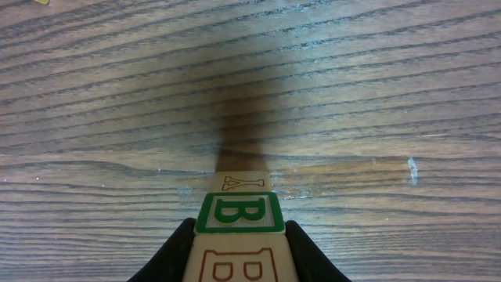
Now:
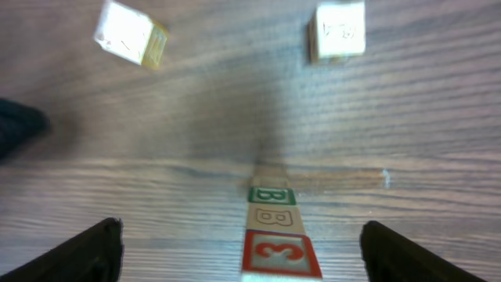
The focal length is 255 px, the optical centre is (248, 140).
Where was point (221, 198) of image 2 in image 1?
[172, 206]
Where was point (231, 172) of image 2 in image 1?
[183, 169]
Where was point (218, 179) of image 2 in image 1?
[164, 180]
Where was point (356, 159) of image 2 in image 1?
[369, 144]
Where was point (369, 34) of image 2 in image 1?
out of view
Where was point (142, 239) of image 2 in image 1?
[64, 266]
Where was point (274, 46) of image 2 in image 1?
out of view
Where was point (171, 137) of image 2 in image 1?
[87, 118]
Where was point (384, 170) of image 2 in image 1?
[410, 159]
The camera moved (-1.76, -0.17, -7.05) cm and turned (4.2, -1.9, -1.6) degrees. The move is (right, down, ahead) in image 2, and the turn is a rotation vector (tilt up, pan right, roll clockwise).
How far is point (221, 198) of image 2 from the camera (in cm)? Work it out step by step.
Same point in image 1: (172, 206)
Lens distortion: small
Without the rotation = (172, 206) rotated by (-4.2, 1.9, 1.6) degrees = (177, 224)
Disparity in x = 177 − 221 = -44 px
Pixels from centre = 177 − 248 = -71 px
Depth = (focal length × move right − pixels from centre × move ahead) / disparity = (255 × (-1.76) − (-71) × (-7.05)) / (-44) = (-448.8 − 500.55) / (-44) = -949.35 / (-44) = 21.6 cm
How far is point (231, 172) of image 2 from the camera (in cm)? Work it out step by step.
Same point in image 1: (183, 169)
Lens distortion: small
Without the rotation = (183, 169) rotated by (-4.2, 1.9, 1.6) degrees = (190, 186)
Disparity in x = 190 − 231 = -41 px
Pixels from centre = 190 − 248 = -58 px
Depth = (focal length × move right − pixels from centre × move ahead) / disparity = (255 × (-1.76) − (-58) × (-7.05)) / (-41) = (-448.8 − 408.9) / (-41) = -857.7 / (-41) = 20.9 cm
